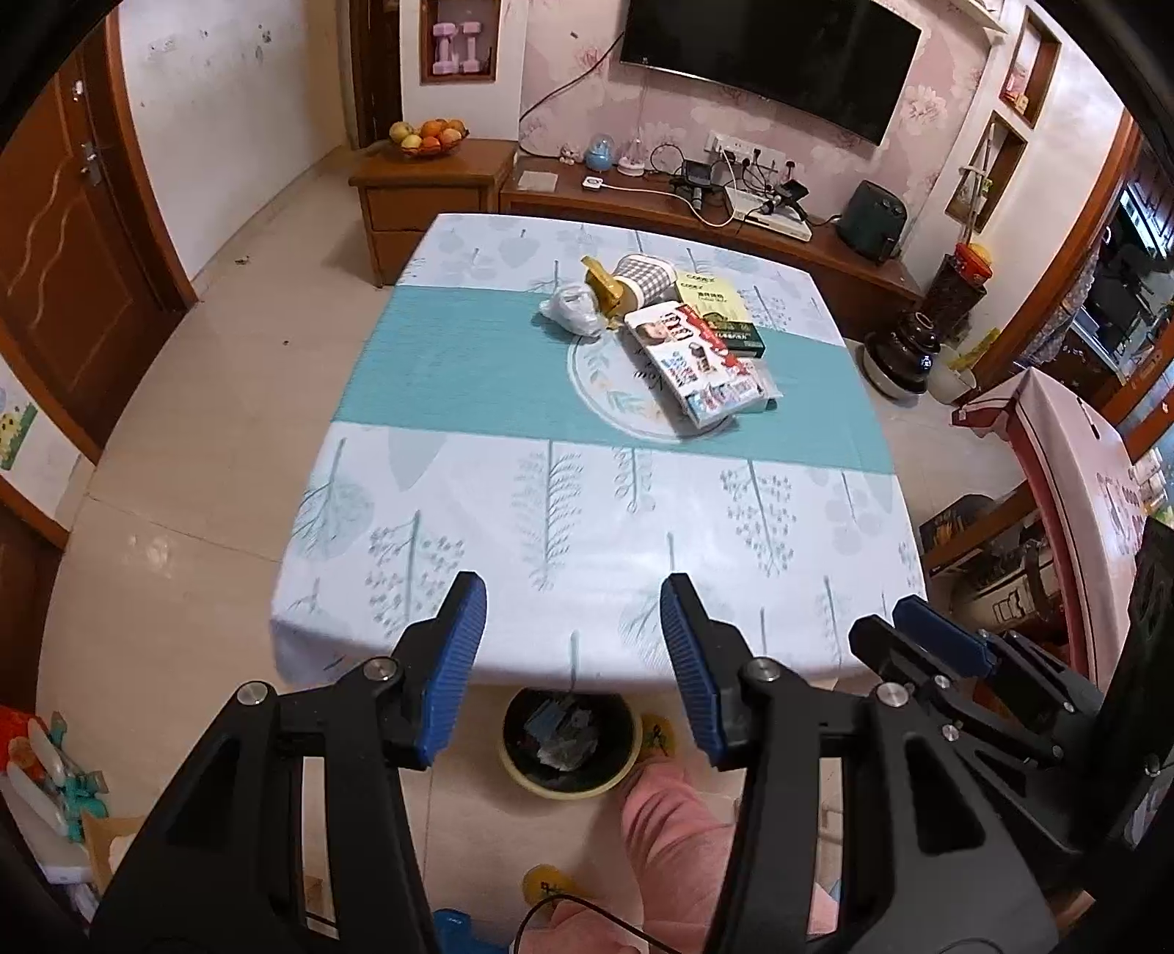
To grasp the white plastic bag, the gripper must open about 2 inches.
The camera is separated from the white plastic bag by 19 inches.
